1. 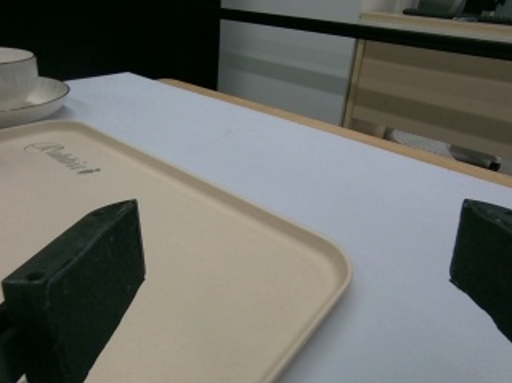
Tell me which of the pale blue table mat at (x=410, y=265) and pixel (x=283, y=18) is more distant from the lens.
pixel (x=283, y=18)
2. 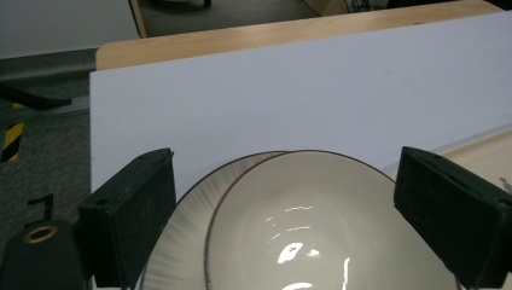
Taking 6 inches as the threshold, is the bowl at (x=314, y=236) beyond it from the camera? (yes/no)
yes
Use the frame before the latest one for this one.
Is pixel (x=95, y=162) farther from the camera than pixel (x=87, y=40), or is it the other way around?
pixel (x=87, y=40)
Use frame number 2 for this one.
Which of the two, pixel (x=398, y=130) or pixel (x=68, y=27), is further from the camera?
pixel (x=68, y=27)
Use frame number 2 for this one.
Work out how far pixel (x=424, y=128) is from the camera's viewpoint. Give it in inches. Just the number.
11.0
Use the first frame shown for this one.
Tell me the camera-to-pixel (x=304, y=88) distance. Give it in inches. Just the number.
59.2
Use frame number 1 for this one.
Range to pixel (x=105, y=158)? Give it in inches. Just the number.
13.9
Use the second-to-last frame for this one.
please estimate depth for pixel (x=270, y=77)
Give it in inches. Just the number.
61.6
